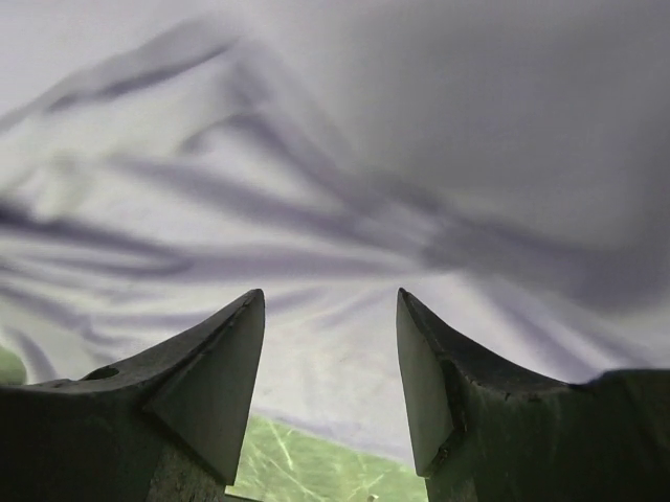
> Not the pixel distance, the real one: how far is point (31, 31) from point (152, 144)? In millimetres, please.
60 mm
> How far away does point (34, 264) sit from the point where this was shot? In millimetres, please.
295 mm
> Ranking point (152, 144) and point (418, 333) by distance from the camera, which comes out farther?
Point (152, 144)
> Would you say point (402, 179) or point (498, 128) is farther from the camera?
Point (402, 179)
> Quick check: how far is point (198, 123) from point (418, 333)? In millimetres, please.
122 mm
